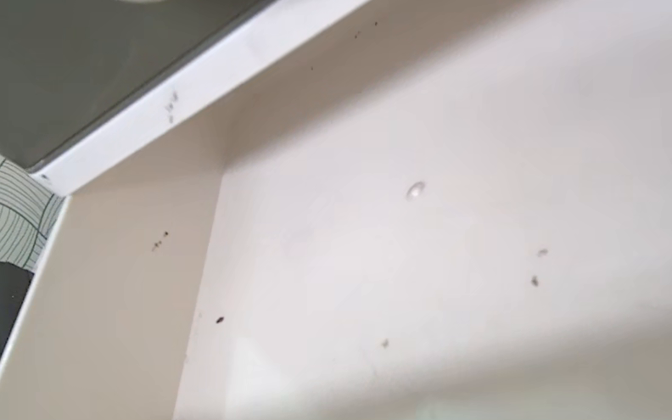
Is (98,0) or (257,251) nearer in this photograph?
(98,0)

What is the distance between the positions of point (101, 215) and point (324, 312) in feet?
0.260

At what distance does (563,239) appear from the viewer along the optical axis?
12.6 cm

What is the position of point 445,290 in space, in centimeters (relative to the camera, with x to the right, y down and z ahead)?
(2.7, 1.9, 13.9)

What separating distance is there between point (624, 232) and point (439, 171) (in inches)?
2.11

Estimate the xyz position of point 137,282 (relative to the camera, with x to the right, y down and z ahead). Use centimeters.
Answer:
(-6.4, 2.3, 18.5)

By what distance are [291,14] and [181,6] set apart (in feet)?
0.077

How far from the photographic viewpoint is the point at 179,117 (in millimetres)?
150

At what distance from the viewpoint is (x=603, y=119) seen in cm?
13.5

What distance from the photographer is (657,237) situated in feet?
0.373

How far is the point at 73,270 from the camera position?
0.170 metres

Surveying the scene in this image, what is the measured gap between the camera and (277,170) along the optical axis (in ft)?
0.684

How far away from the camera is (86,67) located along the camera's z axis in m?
0.142

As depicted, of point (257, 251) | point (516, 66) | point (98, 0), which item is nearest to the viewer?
point (98, 0)

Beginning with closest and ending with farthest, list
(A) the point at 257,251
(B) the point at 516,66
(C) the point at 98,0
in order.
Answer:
(C) the point at 98,0, (B) the point at 516,66, (A) the point at 257,251

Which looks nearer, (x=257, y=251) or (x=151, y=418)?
(x=151, y=418)

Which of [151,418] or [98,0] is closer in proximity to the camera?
[98,0]

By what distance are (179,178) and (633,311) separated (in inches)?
6.24

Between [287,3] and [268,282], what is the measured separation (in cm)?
8.3

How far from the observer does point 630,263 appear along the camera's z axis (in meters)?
0.114

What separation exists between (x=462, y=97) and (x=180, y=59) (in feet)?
0.256

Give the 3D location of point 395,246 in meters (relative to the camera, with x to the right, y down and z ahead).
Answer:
(0.017, 0.010, 0.156)

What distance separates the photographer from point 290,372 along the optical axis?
0.511ft
